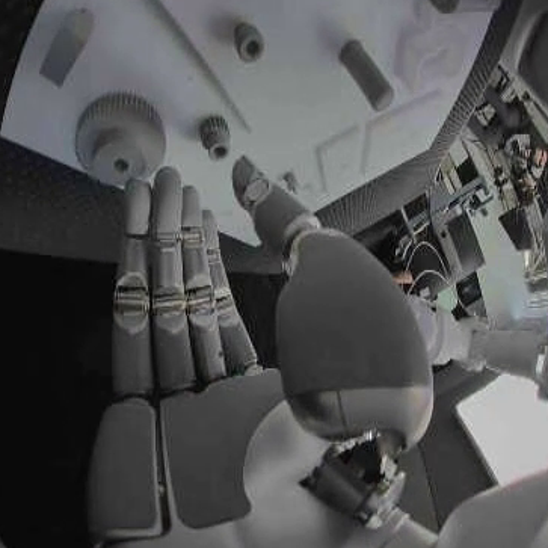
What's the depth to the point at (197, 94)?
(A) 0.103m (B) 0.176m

(A)

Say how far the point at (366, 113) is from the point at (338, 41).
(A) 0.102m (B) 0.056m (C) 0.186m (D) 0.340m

(A)

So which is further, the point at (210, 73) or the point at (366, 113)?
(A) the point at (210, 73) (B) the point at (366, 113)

(B)

